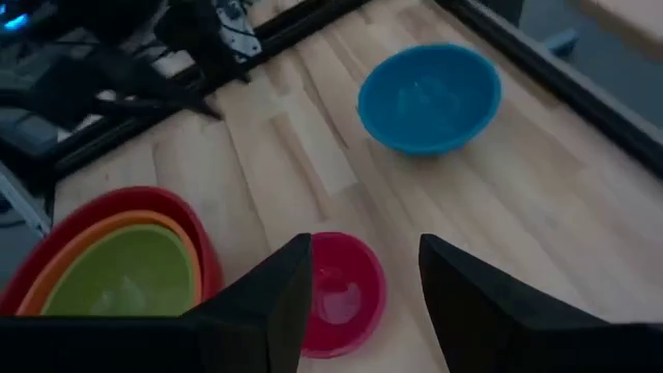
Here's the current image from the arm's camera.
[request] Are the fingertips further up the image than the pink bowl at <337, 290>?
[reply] yes
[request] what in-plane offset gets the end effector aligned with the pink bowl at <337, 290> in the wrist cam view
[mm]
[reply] left by 5, down by 174
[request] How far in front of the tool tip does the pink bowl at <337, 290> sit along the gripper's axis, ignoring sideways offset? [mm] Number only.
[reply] 202
